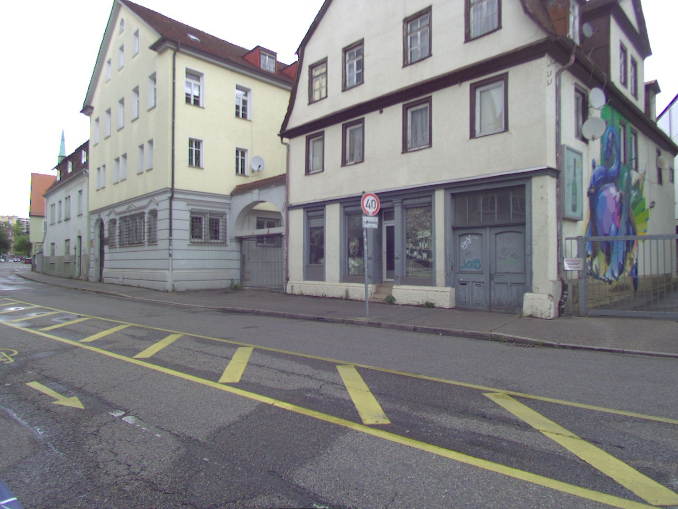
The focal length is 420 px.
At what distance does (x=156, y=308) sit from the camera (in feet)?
45.0

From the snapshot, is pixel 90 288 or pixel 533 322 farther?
pixel 90 288

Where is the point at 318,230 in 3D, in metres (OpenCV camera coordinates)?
(-0.84, -0.90, 16.62)

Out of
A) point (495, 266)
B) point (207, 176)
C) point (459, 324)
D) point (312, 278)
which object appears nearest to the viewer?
point (459, 324)

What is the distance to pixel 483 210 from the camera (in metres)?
12.3

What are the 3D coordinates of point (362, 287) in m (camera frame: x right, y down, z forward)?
(0.79, 1.11, 14.73)

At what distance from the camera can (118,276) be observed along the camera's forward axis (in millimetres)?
22328

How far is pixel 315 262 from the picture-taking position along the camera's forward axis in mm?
16684

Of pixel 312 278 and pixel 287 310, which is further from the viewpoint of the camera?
pixel 312 278

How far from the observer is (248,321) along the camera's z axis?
422 inches

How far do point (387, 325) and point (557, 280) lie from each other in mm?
4555

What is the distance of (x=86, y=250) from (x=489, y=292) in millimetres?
25566

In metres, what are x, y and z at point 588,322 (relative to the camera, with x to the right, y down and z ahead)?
(5.72, 1.52, 10.18)

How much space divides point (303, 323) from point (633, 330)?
7084 mm

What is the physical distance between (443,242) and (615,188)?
6.67m

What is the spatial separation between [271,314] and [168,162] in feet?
33.5

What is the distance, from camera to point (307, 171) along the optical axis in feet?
55.5

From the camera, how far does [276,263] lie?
18813 mm

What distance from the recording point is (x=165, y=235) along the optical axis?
729 inches

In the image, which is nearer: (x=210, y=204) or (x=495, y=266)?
(x=495, y=266)

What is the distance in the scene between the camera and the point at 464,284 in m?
13.3

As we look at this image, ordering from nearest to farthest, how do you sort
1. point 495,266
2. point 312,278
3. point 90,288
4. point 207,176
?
point 495,266 < point 312,278 < point 207,176 < point 90,288

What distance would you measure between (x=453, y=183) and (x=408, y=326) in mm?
4790
